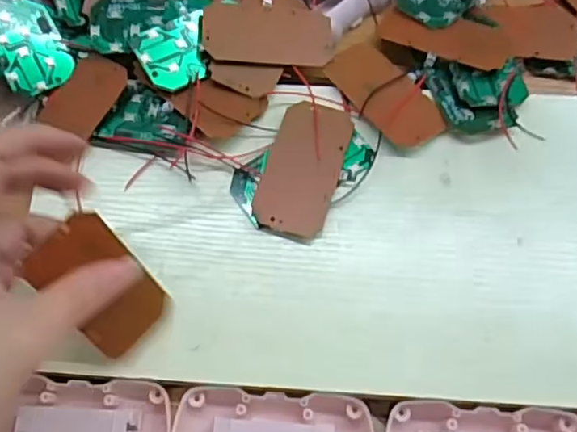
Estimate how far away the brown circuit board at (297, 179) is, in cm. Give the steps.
Opposite edges: (324, 106), (282, 234)
Physical span ≈ 7.0 cm
Span in the image = √((324 - 282)² + (234 - 106)²) = 135 px
Focal length ≈ 610 px
Distance = focal length · physical span / span in the image = 610 · 7.0 / 135 = 31.6 cm
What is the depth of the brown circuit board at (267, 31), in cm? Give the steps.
Opposite edges: (201, 32), (333, 36)
Physical span ≈ 7.5 cm
Span in the image = √((333 - 201)² + (36 - 32)²) = 132 px
Distance = focal length · physical span / span in the image = 610 · 7.5 / 132 = 34.7 cm
